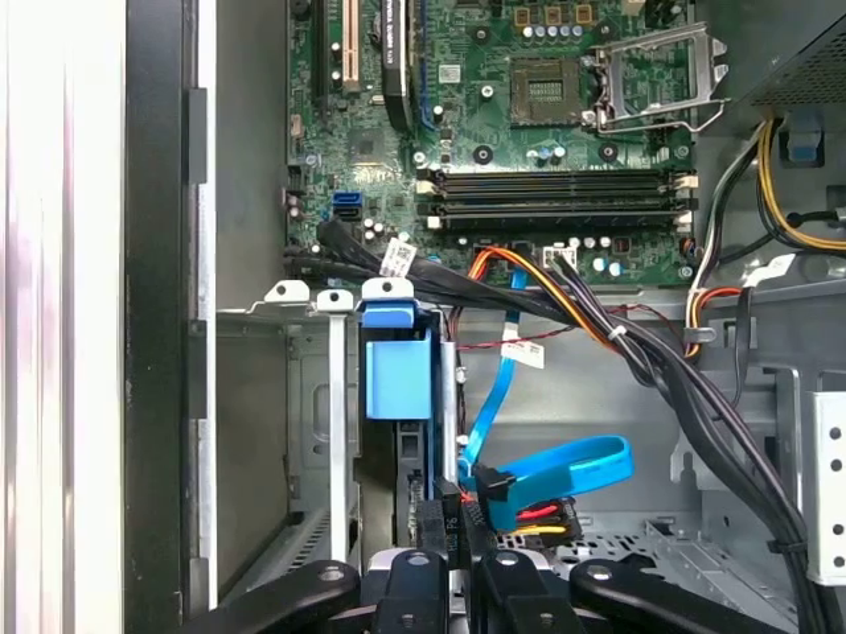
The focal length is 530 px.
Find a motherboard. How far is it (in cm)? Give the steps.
Location: (444, 135)
Endpoints: (287, 143), (692, 143)
Size in pixels = 692 - 287 = 405 px
True size ≈ 24.5 cm
Depth = focal length × true size / size in pixels = 530 × 24.5 / 405 = 32.1 cm
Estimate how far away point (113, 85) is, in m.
0.351
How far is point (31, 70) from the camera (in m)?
0.353
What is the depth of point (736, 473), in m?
0.200
